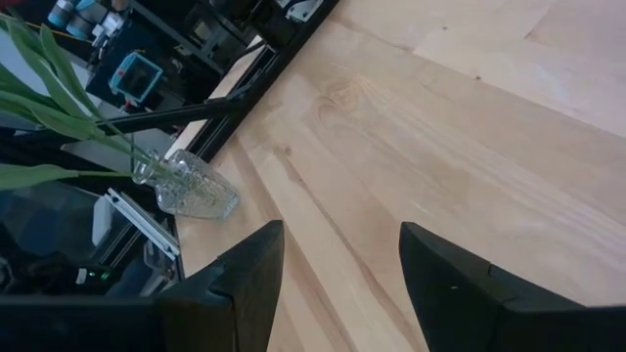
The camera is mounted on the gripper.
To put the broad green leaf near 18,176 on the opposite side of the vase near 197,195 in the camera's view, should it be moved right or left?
right

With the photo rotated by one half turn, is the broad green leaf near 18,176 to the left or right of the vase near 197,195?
right

